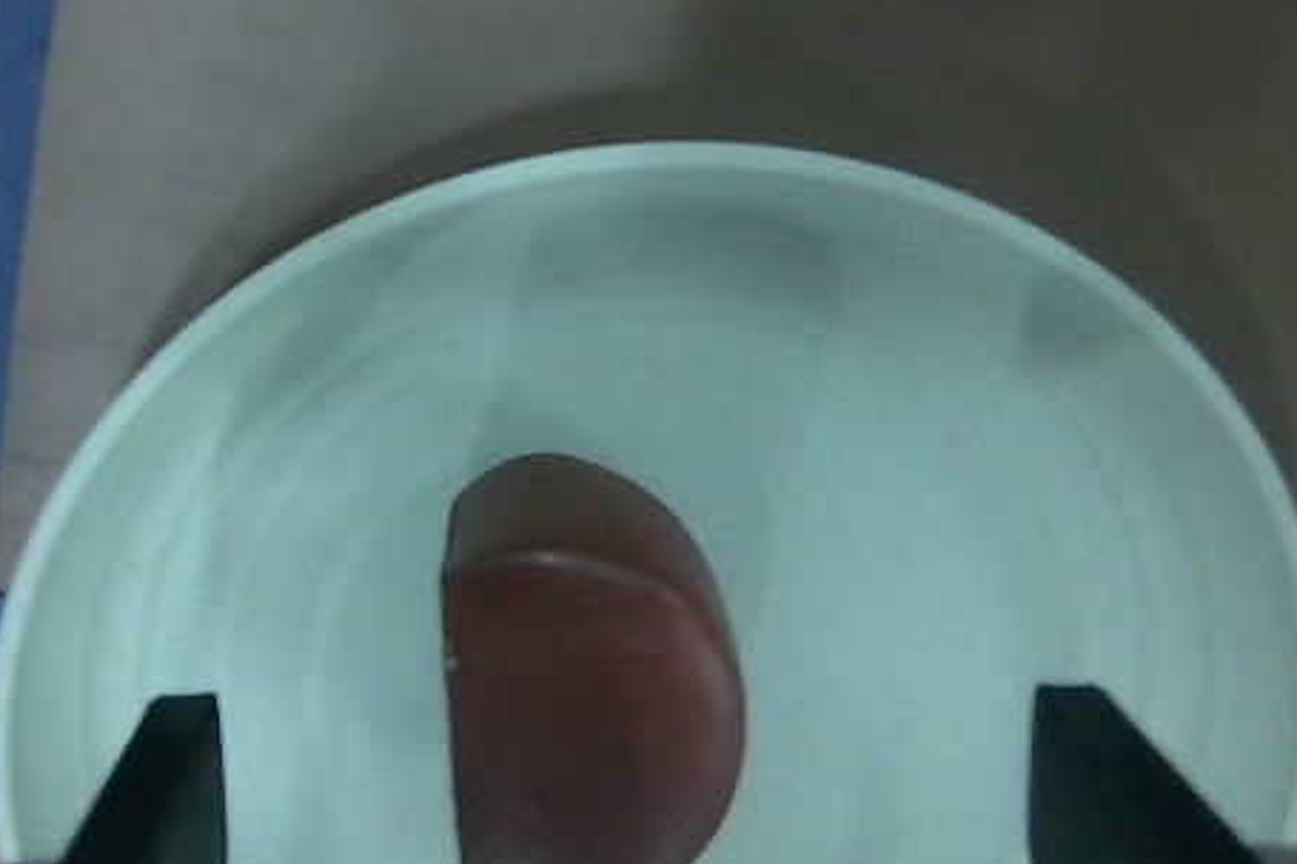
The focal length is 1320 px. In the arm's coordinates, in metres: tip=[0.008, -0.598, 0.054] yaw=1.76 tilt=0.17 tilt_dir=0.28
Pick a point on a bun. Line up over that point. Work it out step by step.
Bun: pixel (591, 685)
Where the gripper would land: (606, 650)
Error right in the image ≈ -0.002 m
Error up in the image ≈ -0.006 m
Image right, in the arm's axes = (cos(yaw), sin(yaw)) = (cos(1.76), sin(1.76)) = (-0.188, 0.982)
Image up, in the arm's axes = (-sin(yaw), cos(yaw)) = (-0.982, -0.188)
Move = error right × image right + error up × image up = -0.002 × (-0.188, 0.982) + (-0.006) × (-0.982, -0.188) = (0.006, -0.001) m
Target = tip + move = (0.008, -0.598) + (0.006, -0.001) = (0.014, -0.599) m
Distance to move = √(0.006² + (-0.001)²) = 0.006 m
Lined up already (within 0.02 m)? 0.006 < 0.02, so yes
